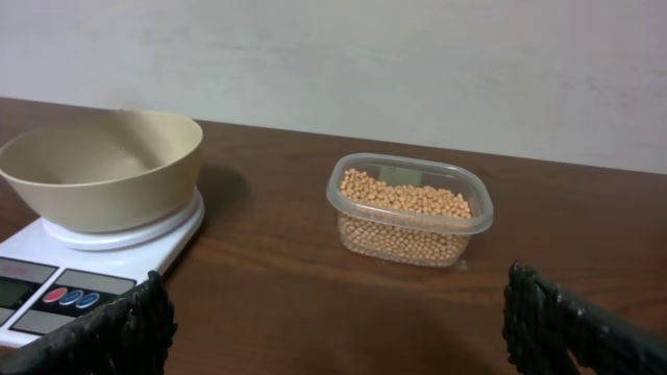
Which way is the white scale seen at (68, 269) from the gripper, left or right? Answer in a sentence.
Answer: To center on the white scale, the arm must translate left.
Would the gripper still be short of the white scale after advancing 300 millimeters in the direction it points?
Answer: no
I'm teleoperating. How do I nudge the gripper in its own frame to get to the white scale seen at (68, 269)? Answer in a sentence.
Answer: The hand-frame displacement from the fingertips to the white scale seen at (68, 269) is 225 millimeters left, 113 millimeters down and 157 millimeters forward.
